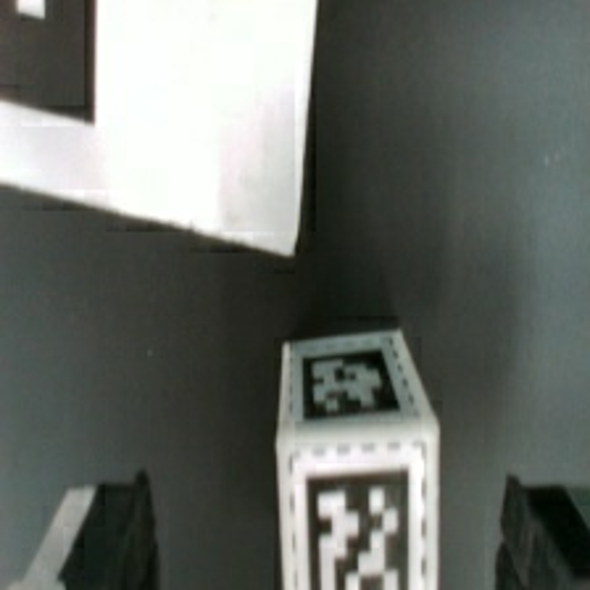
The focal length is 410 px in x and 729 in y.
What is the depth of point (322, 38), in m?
0.10
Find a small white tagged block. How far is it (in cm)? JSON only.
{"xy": [356, 438], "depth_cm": 7.9}
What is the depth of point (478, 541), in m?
0.12
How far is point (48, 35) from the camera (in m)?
0.10
